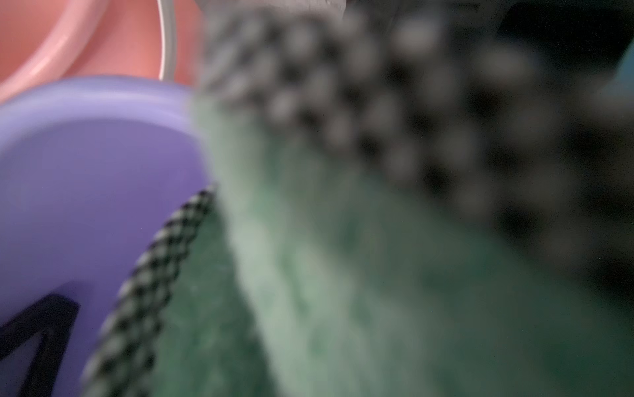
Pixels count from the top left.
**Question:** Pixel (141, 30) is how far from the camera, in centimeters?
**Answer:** 16.5

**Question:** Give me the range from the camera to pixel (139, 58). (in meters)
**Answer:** 0.174

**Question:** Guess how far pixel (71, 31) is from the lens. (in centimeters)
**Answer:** 13.2

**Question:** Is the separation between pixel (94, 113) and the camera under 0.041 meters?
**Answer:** No

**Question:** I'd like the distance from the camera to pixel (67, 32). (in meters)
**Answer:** 0.131

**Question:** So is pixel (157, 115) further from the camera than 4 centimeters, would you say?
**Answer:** Yes

